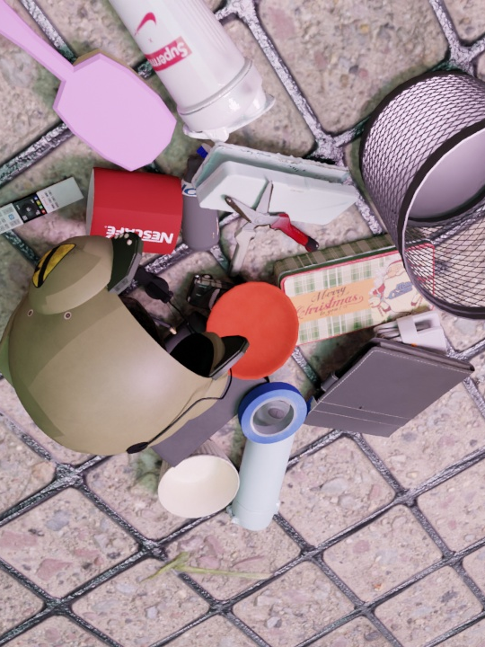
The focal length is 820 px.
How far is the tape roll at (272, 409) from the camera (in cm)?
107.8
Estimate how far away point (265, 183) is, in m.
0.90
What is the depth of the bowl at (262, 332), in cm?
102.1
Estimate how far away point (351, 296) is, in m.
1.04
